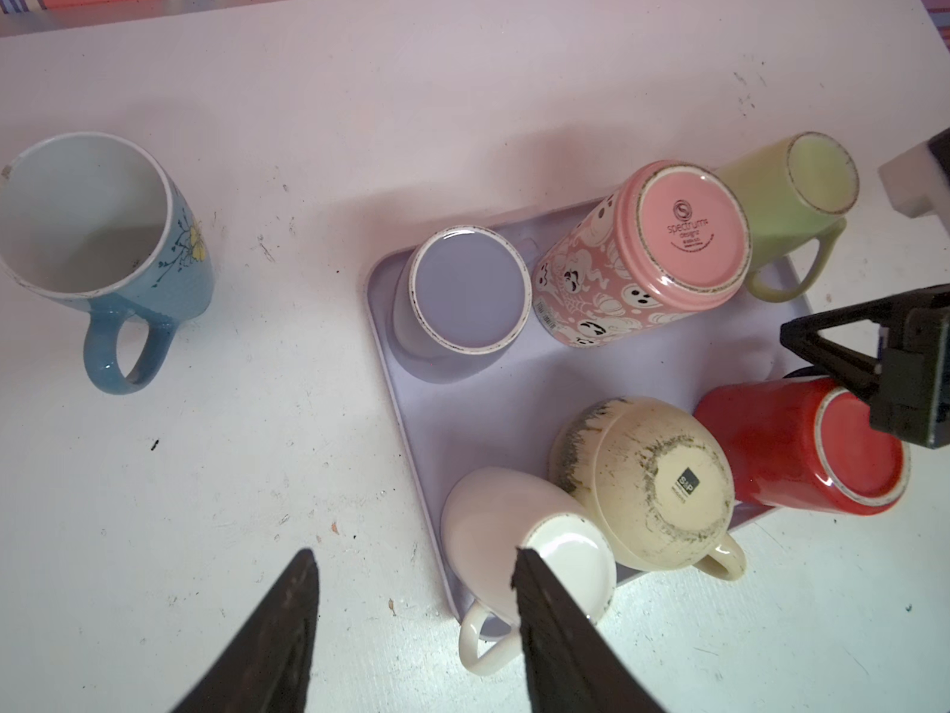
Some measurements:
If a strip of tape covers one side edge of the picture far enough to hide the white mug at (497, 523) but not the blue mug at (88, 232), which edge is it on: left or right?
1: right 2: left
1
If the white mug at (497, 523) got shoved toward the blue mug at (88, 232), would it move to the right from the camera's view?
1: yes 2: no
2
